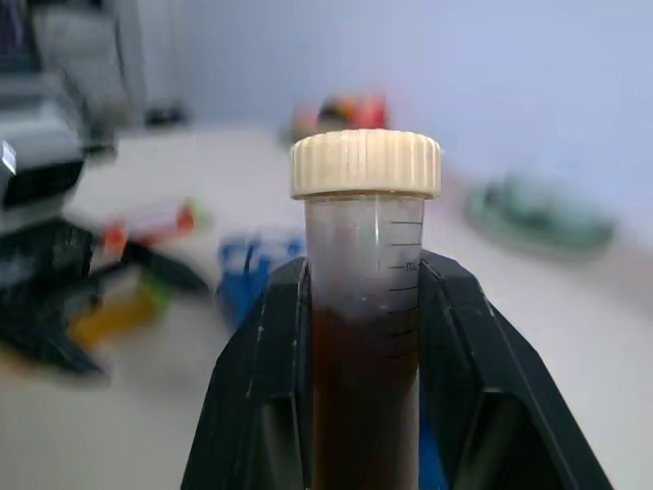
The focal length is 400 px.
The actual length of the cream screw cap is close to 3 centimetres.
